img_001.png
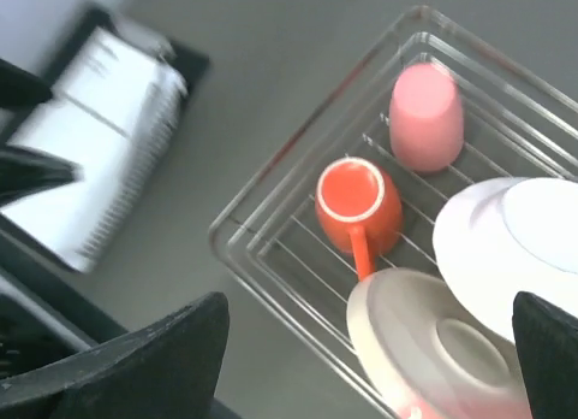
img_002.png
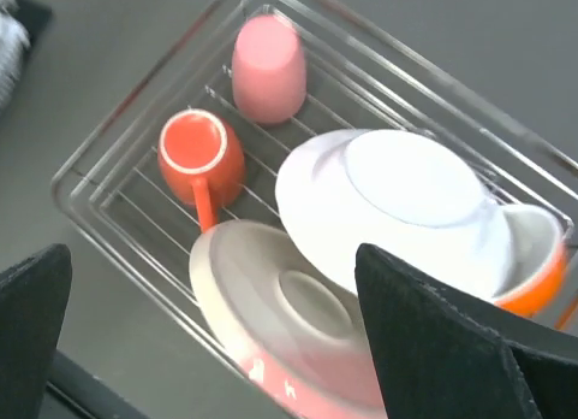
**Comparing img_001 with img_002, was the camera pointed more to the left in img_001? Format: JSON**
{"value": "yes"}

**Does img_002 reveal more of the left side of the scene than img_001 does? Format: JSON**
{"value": "no"}

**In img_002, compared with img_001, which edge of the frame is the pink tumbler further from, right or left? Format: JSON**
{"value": "right"}

